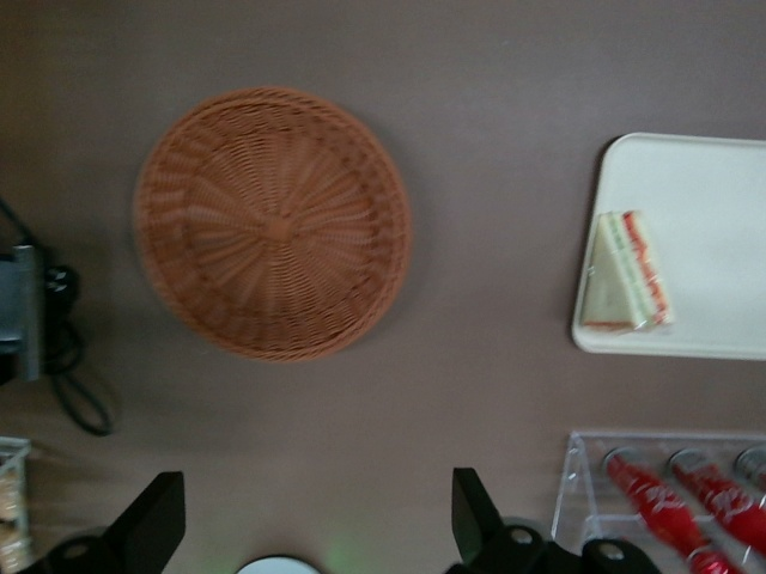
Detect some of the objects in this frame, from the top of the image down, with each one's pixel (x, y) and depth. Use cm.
1. white tray: [701, 200], 54.2 cm
2. brown wicker basket: [272, 221], 53.4 cm
3. red cola bottle: [730, 505], 55.2 cm
4. clear plastic bin: [589, 506], 66.3 cm
5. red cola bottle: [667, 516], 52.3 cm

